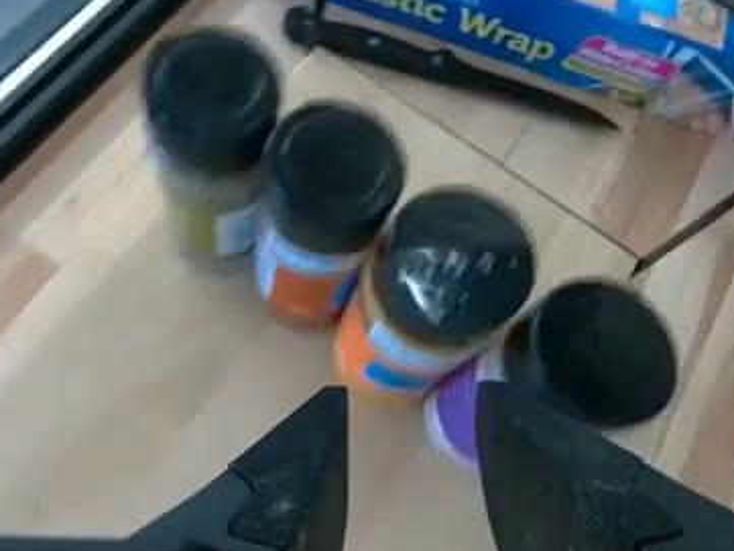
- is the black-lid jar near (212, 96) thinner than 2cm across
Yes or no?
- no
